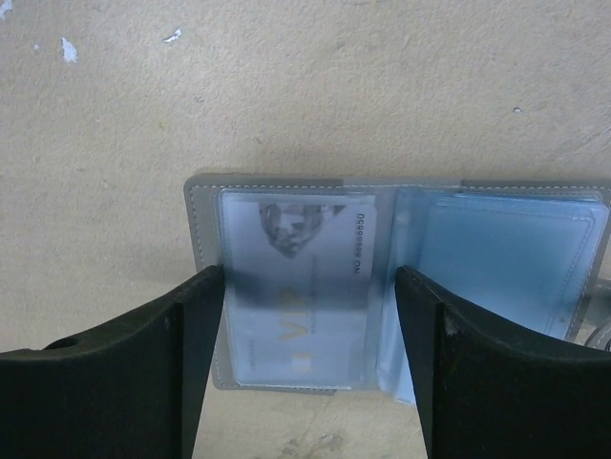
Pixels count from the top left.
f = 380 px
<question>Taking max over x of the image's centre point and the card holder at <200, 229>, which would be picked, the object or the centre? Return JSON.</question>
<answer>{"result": "the centre"}</answer>
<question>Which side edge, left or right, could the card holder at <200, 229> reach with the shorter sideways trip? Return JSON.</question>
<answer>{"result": "left"}</answer>
